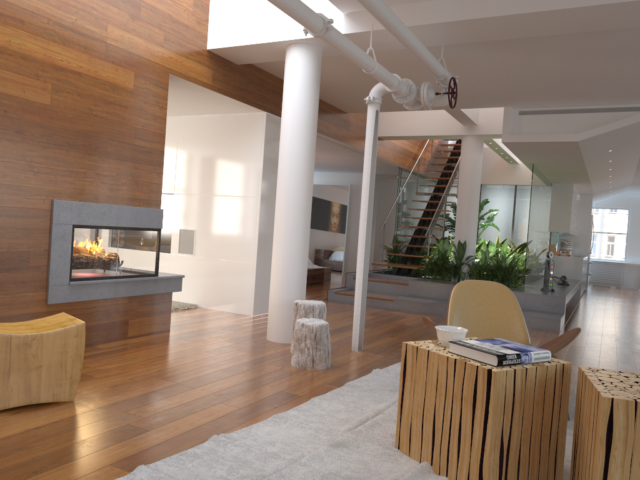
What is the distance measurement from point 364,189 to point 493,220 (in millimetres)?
8408

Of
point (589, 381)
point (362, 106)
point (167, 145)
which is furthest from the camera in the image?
point (362, 106)

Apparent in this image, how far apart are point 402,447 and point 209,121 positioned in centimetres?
489

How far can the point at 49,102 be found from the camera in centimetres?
380

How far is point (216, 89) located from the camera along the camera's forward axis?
17.6 feet

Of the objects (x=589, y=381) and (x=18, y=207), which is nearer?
(x=589, y=381)

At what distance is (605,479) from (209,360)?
2814mm

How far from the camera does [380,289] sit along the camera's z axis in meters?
8.24

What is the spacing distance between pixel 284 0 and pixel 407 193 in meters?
8.09

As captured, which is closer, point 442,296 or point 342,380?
point 342,380

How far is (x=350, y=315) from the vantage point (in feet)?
21.9

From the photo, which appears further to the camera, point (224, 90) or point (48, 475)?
point (224, 90)

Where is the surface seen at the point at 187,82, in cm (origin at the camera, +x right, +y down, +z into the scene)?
(-121, -144, 504)

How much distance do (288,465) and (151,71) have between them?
11.5 ft

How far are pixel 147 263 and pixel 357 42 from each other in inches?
102

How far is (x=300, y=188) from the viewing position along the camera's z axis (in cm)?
484

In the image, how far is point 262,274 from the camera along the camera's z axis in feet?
20.7

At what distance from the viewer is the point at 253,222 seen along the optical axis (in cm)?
620

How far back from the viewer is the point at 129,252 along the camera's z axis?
178 inches

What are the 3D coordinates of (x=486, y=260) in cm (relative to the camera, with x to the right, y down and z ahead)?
(251, 31, 834)

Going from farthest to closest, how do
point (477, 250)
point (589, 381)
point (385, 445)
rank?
1. point (477, 250)
2. point (385, 445)
3. point (589, 381)

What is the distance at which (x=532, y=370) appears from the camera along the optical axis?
2.26m

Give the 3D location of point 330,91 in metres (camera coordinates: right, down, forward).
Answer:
(0.13, -1.82, 6.78)
